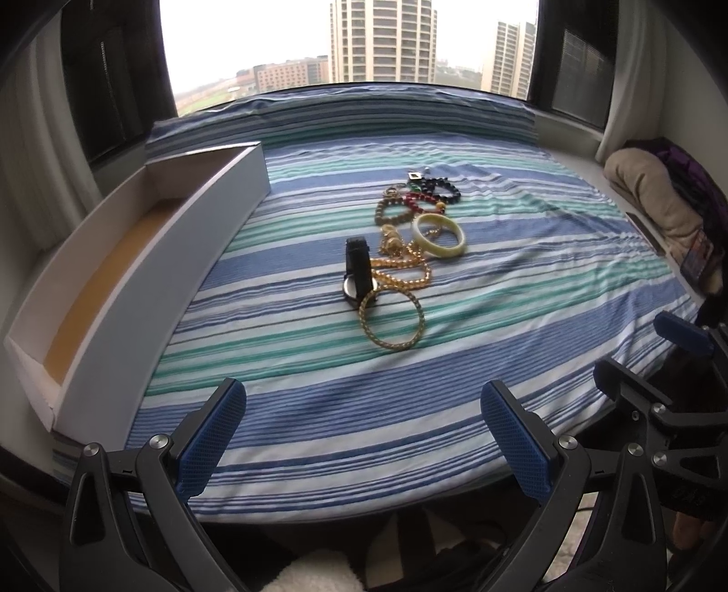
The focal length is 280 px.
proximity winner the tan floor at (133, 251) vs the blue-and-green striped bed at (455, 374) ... the blue-and-green striped bed
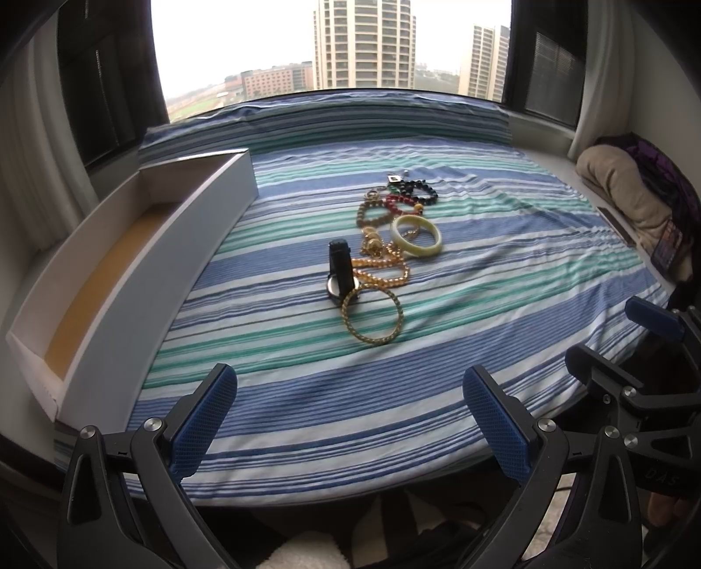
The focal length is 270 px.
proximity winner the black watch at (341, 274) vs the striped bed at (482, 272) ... the black watch
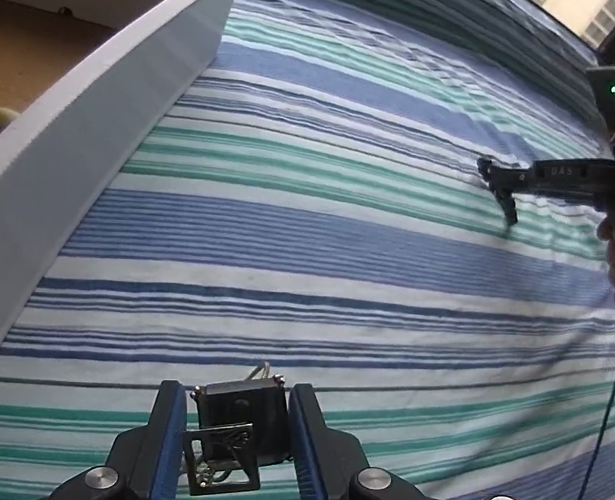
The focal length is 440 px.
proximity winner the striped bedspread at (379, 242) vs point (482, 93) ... the striped bedspread at (379, 242)
